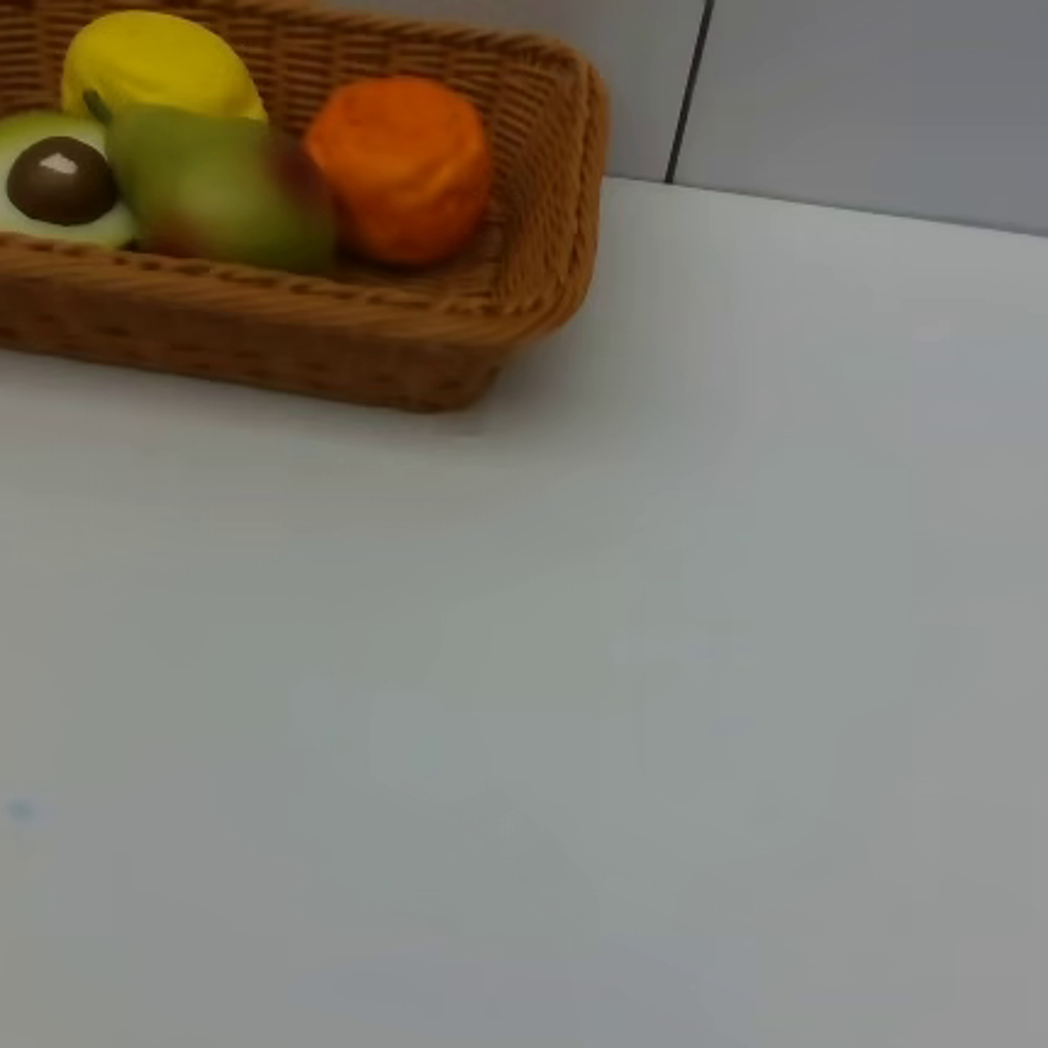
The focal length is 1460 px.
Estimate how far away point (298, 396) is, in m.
0.553
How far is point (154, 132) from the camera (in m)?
0.530
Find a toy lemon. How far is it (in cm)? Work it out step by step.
Position in the image: (132, 59)
Endpoints: (67, 62), (245, 67)
Apparent size = sqrt((245 - 67)**2 + (67 - 62)**2) = 178 px
Physical size ~ 6.7 cm
Distance from the camera = focal length * physical size / apparent size = 1460 * 6.7 / 178 = 55.0 cm
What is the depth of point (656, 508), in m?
0.530
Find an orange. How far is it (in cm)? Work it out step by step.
Position in the image: (403, 152)
Endpoints: (373, 82), (444, 258)
Apparent size = sqrt((444 - 373)**2 + (258 - 82)**2) = 190 px
Physical size ~ 7.1 cm
Distance from the camera = focal length * physical size / apparent size = 1460 * 7.1 / 190 = 54.6 cm
